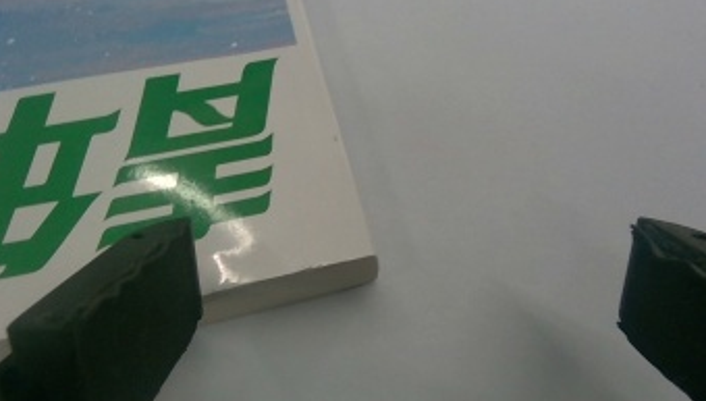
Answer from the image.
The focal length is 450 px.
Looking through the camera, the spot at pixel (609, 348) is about 11 cm away.
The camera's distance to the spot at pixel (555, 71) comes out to 16 cm.
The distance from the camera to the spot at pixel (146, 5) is 15 cm.
